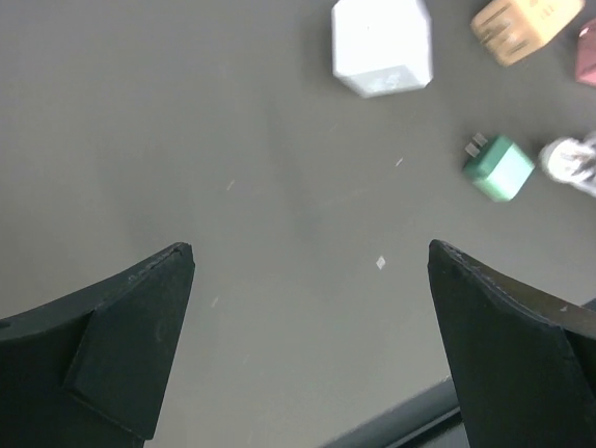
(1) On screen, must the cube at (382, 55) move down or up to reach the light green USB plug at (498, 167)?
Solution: Down
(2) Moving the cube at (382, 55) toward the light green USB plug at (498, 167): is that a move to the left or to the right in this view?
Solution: Right
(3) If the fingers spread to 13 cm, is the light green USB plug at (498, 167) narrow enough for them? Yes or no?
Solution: Yes
